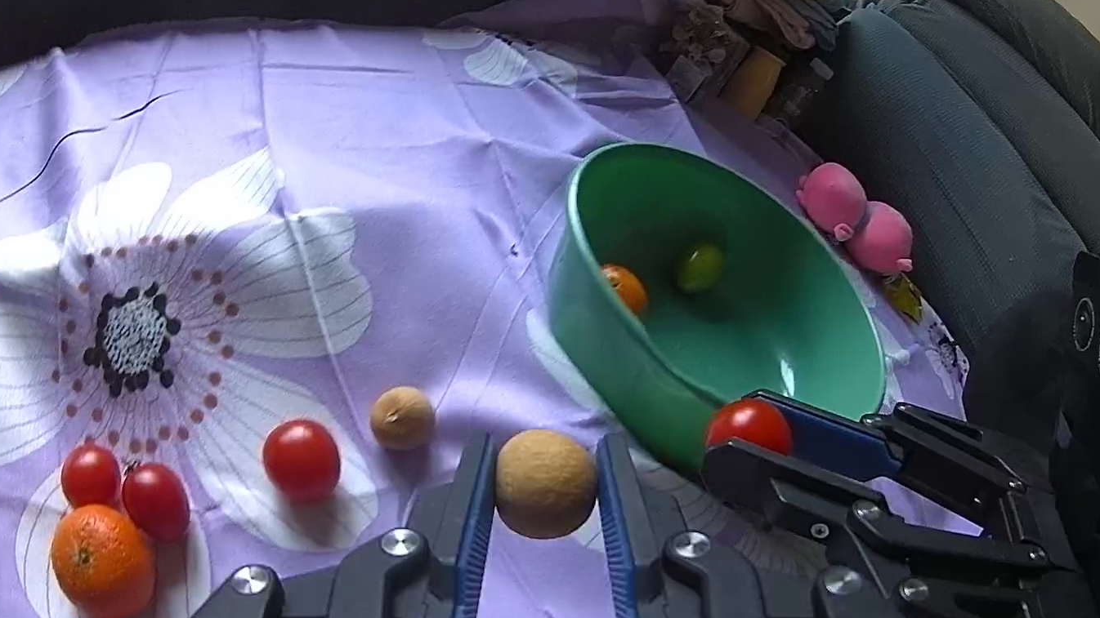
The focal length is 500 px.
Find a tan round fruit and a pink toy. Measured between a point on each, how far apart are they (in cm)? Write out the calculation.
Tan round fruit: pixel (546, 484), depth ~ 10.7 cm
Pink toy: pixel (859, 215), depth ~ 53.0 cm
Difference across the image ~ 41.6 cm
Depth difference = 53.0 - 10.7 = 42.3 cm
Distance = sqrt(difference across the image**2 + depth difference**2) = sqrt(41.6**2 + 42.3**2) = 59.3 cm
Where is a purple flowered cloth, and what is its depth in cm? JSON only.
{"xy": [356, 133], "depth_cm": 31.2}
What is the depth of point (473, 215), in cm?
26.1
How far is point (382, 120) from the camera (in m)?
0.331
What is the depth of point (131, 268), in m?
0.166
